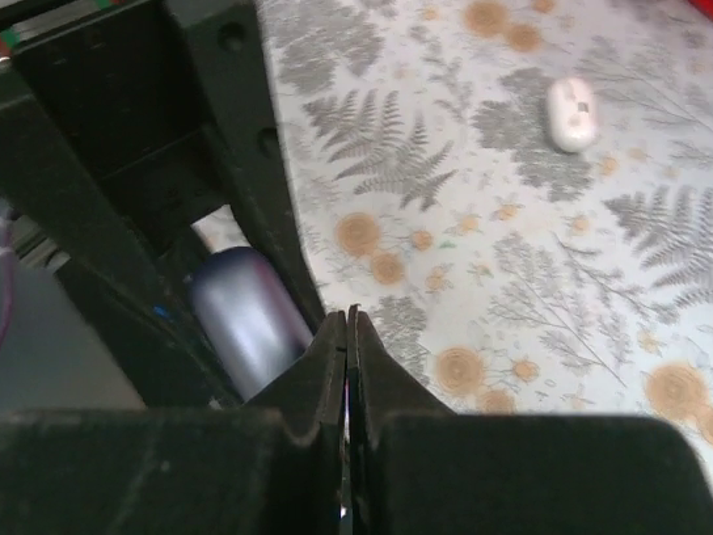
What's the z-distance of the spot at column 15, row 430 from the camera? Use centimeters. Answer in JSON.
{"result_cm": 3.4}
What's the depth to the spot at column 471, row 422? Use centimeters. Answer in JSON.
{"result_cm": 3.5}
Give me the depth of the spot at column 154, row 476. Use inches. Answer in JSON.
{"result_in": 1.3}
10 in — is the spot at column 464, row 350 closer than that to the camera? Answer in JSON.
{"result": false}
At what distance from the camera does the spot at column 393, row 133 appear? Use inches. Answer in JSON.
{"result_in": 18.7}
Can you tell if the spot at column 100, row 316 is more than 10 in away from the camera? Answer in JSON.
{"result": true}
